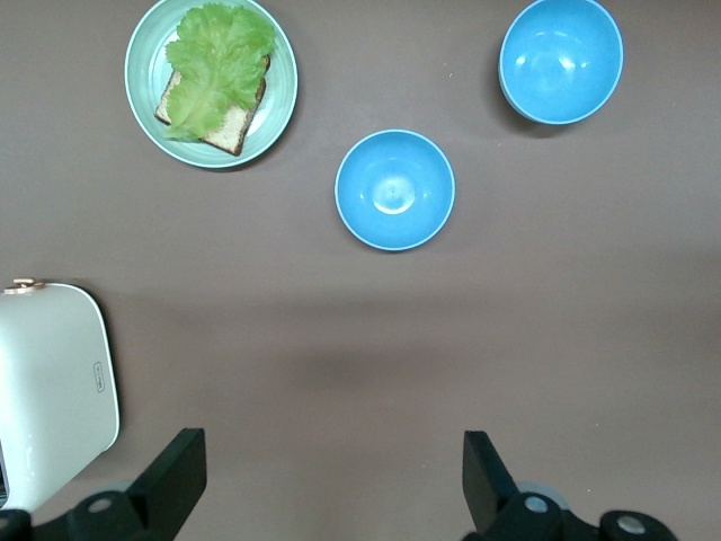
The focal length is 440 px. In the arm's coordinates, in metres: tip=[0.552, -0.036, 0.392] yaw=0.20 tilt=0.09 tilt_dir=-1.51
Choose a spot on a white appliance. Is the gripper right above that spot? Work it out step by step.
White appliance: pixel (59, 395)
Going straight down, the gripper lands at: (359, 268)
Gap right in the picture ≈ -0.322 m
Gap up in the picture ≈ -0.109 m
Picture right, in the arm's axes = (cos(yaw), sin(yaw)) = (cos(0.20), sin(0.20)) = (0.980, 0.199)
Picture up, in the arm's axes = (-sin(yaw), cos(yaw)) = (-0.199, 0.980)
Move = gap right × picture right + gap up × picture up = -0.322 × (0.980, 0.199) + (-0.109) × (-0.199, 0.980) = (-0.294, -0.171) m
New position = tip + move = (0.552, -0.036) + (-0.294, -0.171) = (0.258, -0.207) m
Length of the move = √((-0.294)² + (-0.171)²) = 0.340 m
Lined up (within 0.02 m)? 0.340 ≥ 0.02, so no
